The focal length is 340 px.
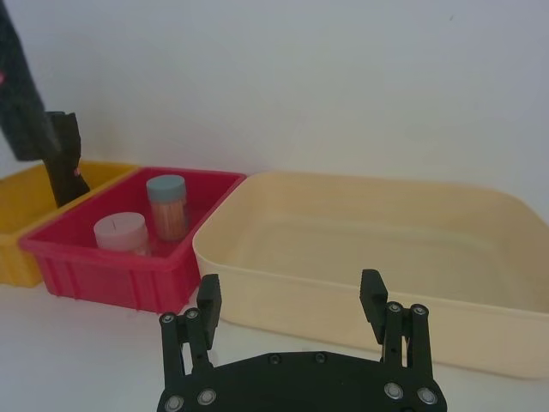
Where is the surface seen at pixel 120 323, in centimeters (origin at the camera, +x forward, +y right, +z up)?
(34.2, -15.9, -12.0)

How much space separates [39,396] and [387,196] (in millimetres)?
442

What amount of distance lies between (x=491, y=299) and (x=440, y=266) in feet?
0.216

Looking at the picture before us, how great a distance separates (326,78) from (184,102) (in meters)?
0.214

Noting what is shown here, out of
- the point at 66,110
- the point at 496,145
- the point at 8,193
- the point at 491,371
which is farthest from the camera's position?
the point at 66,110

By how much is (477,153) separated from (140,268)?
1.434ft

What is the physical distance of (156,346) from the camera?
320mm

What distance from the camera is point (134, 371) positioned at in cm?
29.8

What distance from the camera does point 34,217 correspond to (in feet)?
1.731

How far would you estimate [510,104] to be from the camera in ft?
1.354

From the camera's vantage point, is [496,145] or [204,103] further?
[204,103]

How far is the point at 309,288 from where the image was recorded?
0.923 ft

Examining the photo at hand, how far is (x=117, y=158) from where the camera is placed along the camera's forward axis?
573 millimetres

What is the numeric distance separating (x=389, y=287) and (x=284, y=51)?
0.327 metres

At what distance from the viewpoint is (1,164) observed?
2.042 feet

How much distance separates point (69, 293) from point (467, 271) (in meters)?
0.463

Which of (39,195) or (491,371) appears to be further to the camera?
(39,195)

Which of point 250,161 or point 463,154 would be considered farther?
point 250,161

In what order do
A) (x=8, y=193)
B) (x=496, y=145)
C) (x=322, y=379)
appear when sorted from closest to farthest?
(x=322, y=379) → (x=496, y=145) → (x=8, y=193)

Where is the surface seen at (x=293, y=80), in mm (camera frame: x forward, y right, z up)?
(458, 24, 171)

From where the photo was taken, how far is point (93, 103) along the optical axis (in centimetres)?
53.9

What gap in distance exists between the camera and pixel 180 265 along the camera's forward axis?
32.7cm

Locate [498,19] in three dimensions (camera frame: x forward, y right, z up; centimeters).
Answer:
(37.7, 25.2, 21.1)
